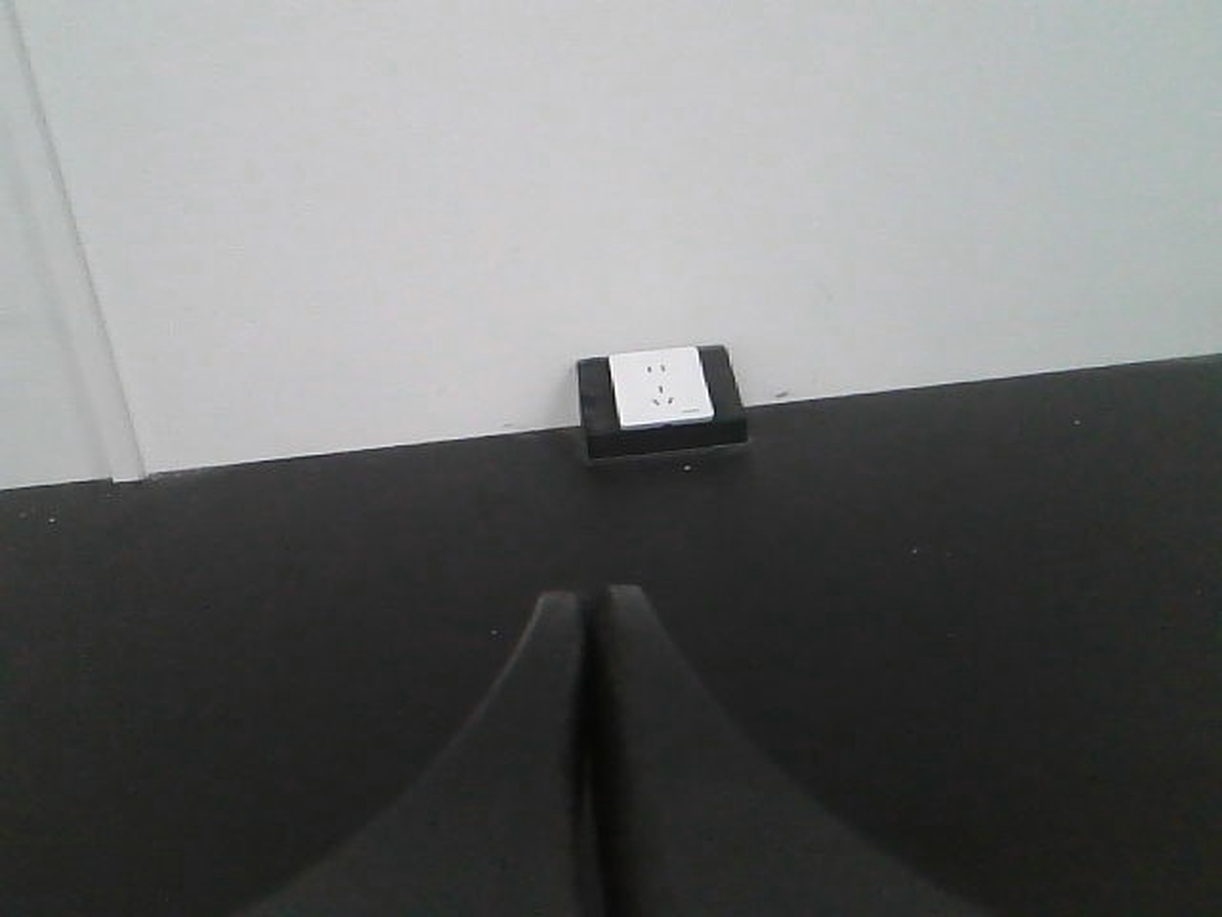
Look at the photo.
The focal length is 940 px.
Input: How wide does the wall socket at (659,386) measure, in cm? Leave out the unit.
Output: 8.6
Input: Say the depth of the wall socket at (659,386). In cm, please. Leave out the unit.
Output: 87.3
